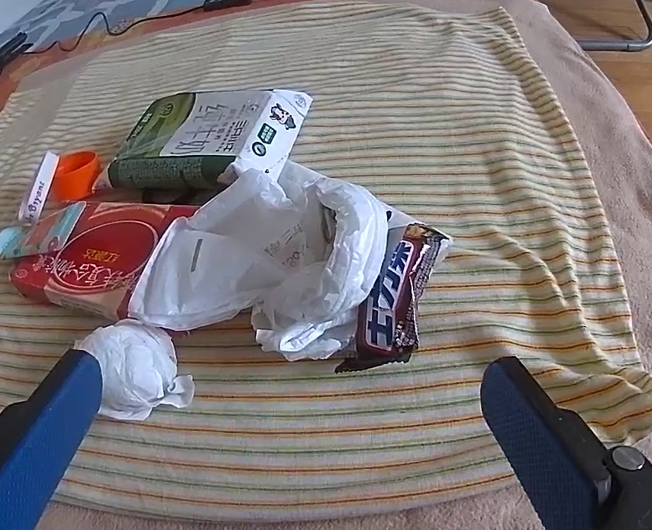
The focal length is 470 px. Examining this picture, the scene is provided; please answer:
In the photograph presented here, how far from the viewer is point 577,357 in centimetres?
20.3

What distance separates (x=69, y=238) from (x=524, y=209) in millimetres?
284

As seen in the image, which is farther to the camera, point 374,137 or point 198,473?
point 374,137

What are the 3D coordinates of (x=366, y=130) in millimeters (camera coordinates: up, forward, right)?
(96, 328, 30)

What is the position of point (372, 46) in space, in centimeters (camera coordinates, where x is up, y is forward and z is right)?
(19.9, 39.7, 4.6)

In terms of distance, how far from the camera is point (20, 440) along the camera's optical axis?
0.07 metres

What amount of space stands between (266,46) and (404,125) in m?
0.19

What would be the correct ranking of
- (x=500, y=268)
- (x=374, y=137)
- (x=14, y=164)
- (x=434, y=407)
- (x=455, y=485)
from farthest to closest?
(x=14, y=164), (x=374, y=137), (x=500, y=268), (x=434, y=407), (x=455, y=485)

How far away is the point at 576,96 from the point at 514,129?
9.8 centimetres

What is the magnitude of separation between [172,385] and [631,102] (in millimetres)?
1053

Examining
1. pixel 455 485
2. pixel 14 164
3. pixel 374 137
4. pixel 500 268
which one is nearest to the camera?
pixel 455 485

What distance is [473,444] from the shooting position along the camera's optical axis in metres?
0.19

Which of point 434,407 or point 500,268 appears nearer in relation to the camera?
point 434,407

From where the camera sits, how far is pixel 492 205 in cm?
27.5

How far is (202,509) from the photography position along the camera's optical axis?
184 mm

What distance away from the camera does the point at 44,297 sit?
0.830 ft

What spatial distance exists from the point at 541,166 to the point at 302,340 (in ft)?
0.67

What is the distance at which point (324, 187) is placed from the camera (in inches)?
8.06

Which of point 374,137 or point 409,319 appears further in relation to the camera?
point 374,137

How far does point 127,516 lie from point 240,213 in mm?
162

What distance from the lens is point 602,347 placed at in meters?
0.21

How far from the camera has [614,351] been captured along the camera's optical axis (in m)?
0.20

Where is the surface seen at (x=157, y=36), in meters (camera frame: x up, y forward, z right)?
(0.262, 0.470, -0.192)
